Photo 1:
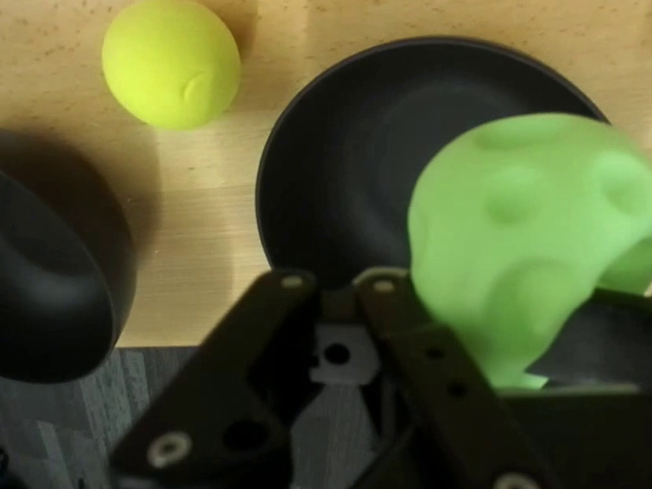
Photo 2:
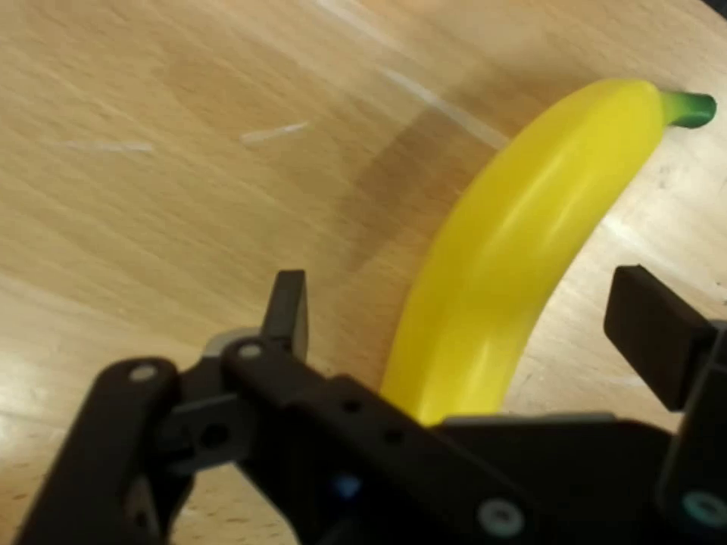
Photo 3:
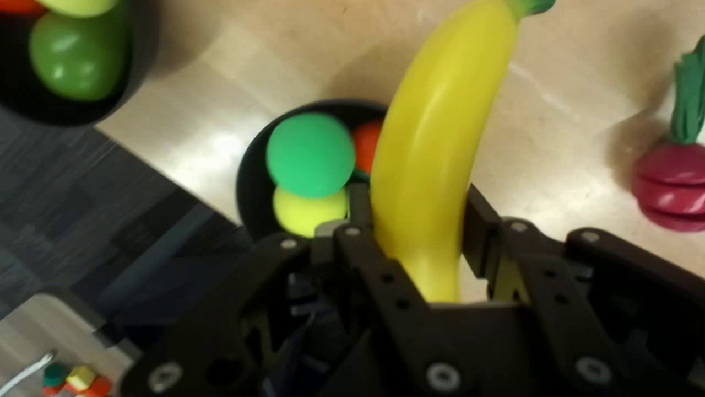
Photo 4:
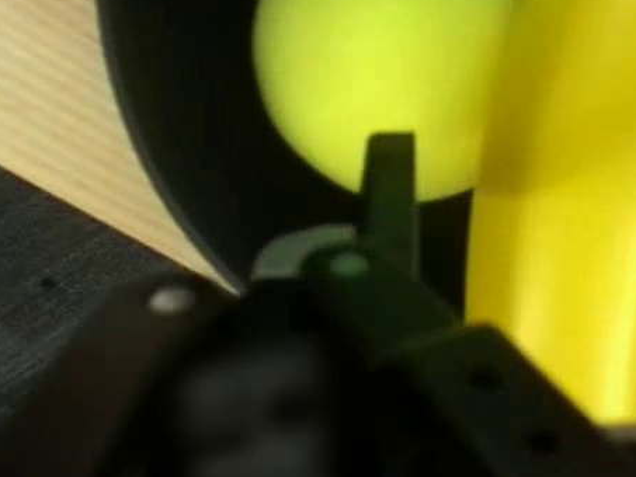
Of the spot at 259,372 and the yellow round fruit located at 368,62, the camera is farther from the yellow round fruit located at 368,62.
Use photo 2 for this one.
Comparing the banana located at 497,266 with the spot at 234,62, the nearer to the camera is the banana located at 497,266.
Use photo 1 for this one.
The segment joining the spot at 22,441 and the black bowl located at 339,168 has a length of 245cm.
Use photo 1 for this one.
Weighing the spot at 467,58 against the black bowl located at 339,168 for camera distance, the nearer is the spot at 467,58.
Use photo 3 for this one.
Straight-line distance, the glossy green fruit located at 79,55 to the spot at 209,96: 9cm.
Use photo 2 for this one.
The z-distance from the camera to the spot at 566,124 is 13cm.
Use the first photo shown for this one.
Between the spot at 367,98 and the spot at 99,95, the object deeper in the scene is the spot at 99,95.
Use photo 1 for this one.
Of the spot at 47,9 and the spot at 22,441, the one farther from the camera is the spot at 22,441.
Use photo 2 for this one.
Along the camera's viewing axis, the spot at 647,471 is 8cm out.
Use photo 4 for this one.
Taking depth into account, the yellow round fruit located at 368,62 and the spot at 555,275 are 5cm apart.
